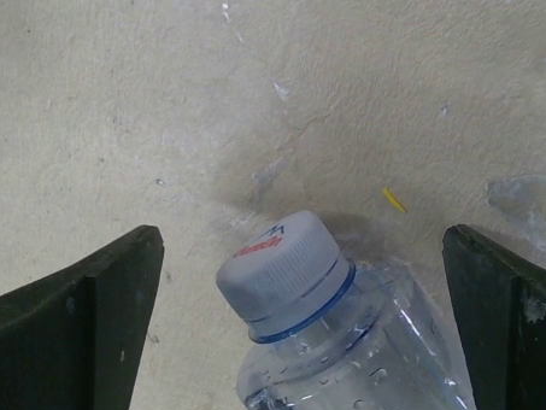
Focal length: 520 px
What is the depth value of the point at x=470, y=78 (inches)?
Approx. 5.2 in

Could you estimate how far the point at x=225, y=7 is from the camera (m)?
Approx. 0.144 m

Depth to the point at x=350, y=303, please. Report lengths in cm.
Approx. 13.4 cm

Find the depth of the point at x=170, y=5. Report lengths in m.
Approx. 0.148 m

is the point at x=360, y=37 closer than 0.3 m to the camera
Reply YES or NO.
YES

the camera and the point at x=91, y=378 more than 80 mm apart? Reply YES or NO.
YES

